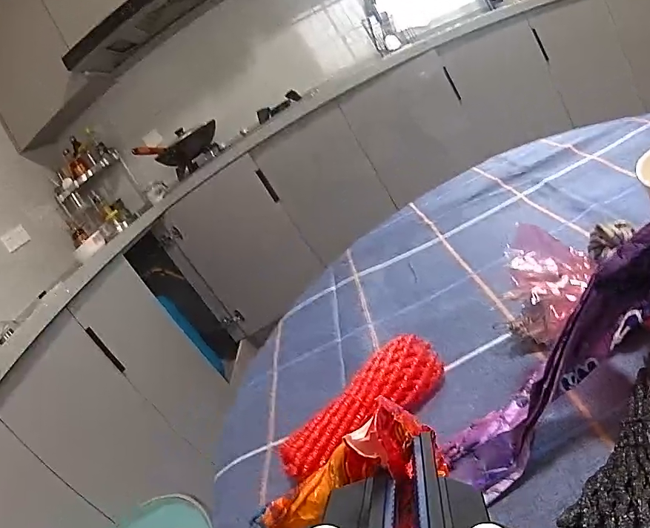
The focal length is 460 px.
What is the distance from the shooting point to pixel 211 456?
124.9 centimetres

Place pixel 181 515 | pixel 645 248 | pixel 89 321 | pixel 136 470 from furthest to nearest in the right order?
pixel 89 321 > pixel 136 470 > pixel 181 515 > pixel 645 248

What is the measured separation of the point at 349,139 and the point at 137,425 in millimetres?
1256

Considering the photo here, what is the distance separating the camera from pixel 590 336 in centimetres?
15.8

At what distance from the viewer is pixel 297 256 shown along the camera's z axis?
190.6 centimetres

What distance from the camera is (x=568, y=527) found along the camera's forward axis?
0.117 meters

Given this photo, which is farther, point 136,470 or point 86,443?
point 136,470

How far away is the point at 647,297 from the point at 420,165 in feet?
5.622

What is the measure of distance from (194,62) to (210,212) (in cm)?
89.8

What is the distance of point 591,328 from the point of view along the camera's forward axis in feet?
0.515

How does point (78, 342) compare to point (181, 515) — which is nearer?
point (181, 515)

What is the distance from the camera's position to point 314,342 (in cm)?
38.6

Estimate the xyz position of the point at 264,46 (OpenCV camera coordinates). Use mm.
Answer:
(-336, -1093, 2106)

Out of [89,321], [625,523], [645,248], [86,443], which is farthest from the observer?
[89,321]

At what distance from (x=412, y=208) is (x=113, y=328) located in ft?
3.172

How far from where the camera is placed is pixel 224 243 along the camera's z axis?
6.126ft

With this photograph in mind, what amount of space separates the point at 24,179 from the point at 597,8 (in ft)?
8.901

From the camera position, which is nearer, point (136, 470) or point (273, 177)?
point (136, 470)

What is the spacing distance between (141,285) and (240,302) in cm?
59.7

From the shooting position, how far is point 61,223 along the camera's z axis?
202.8cm

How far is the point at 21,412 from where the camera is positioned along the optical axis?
73.0 centimetres

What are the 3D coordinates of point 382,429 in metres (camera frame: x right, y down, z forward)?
(0.013, 0.039, 0.102)

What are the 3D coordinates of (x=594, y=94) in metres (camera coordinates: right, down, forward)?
(1.130, -0.798, 1.664)
